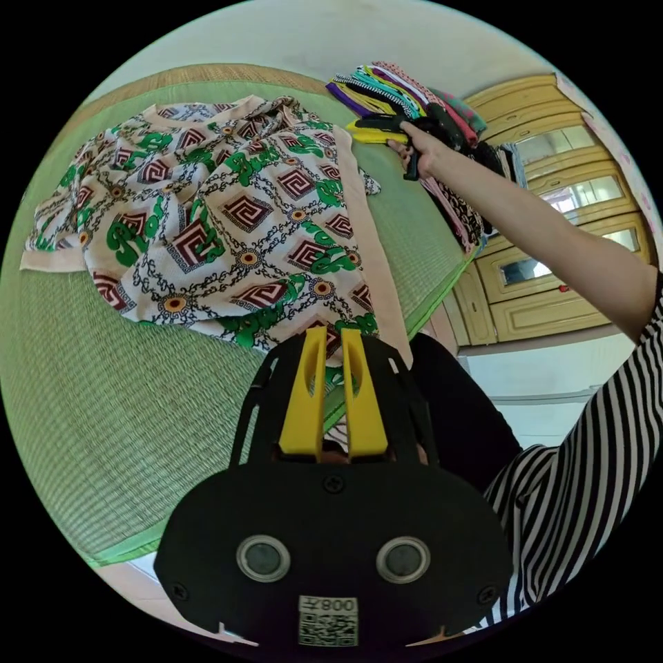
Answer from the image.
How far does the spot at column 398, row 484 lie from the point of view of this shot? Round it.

It's about 2 in away.

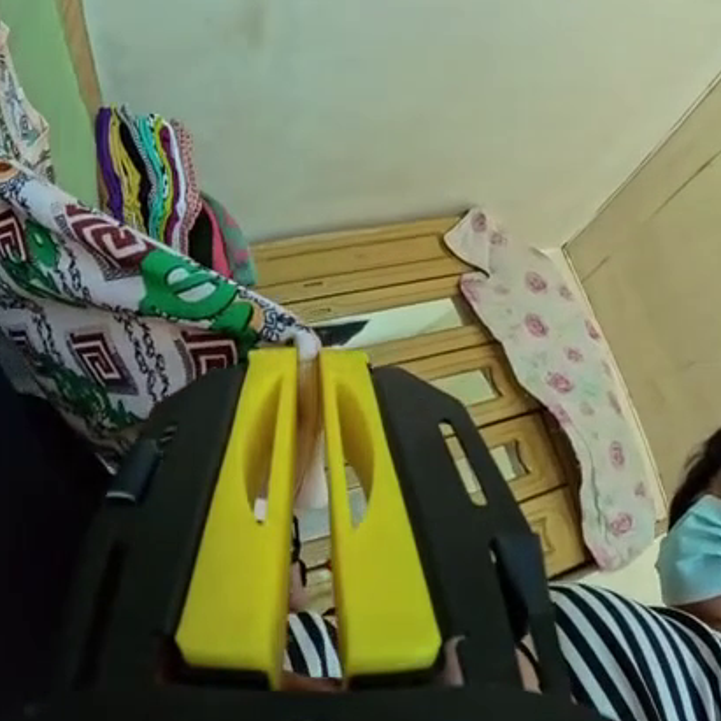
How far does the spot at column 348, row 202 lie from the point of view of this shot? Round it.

It's about 115 in away.

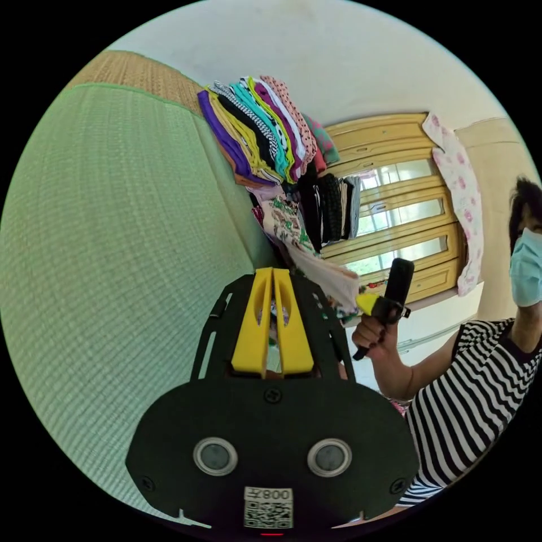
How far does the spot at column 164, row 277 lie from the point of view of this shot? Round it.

It's about 10 in away.

